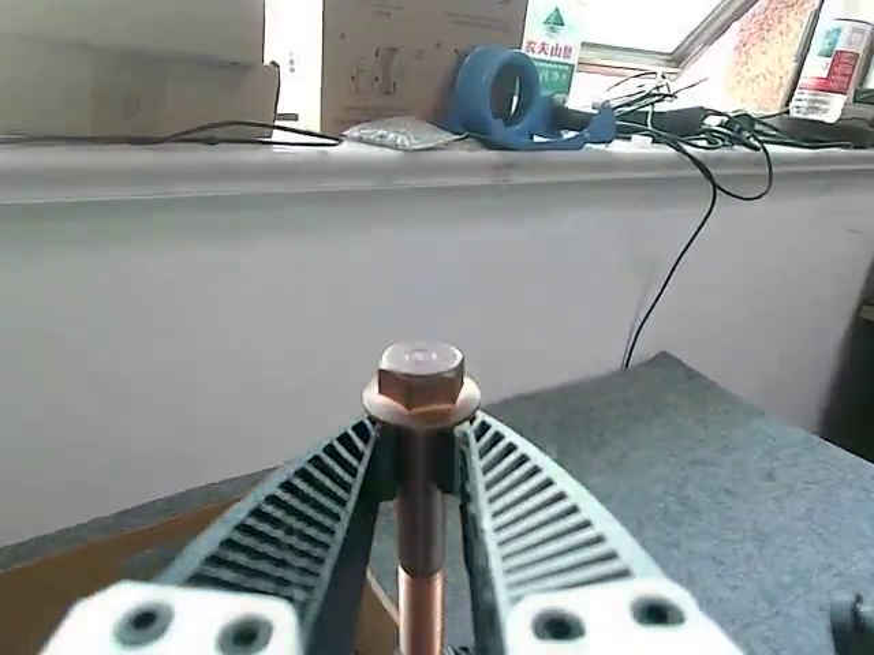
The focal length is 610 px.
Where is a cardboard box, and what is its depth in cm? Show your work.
Position in the image: (59, 89)
Opposite edges: (136, 136), (139, 55)
Size in pixels = √((139 - 136)² + (136 - 55)²) = 81 px
Real size ≈ 4.4 cm
Depth = focal length × real size / size in pixels = 610 × 4.4 / 81 = 33.1 cm
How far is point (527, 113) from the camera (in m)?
0.543
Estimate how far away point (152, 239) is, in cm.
39.7
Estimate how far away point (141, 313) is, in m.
0.411
